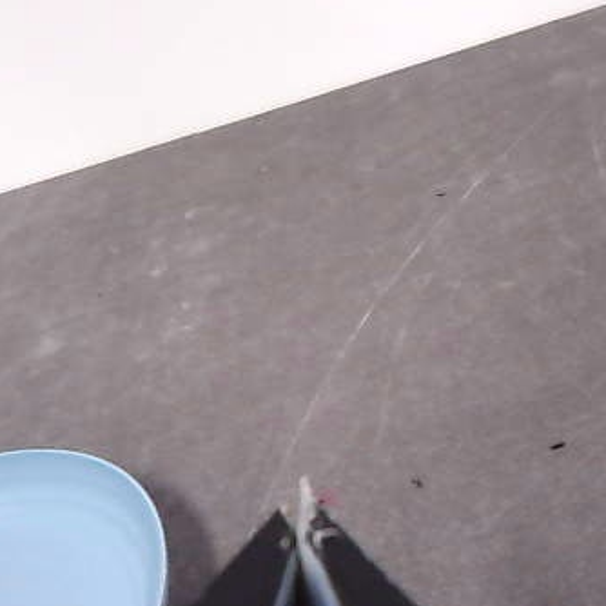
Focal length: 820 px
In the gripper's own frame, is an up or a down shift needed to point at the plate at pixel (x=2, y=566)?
down
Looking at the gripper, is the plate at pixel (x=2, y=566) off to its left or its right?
left
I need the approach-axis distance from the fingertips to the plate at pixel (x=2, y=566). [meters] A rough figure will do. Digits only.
0.16
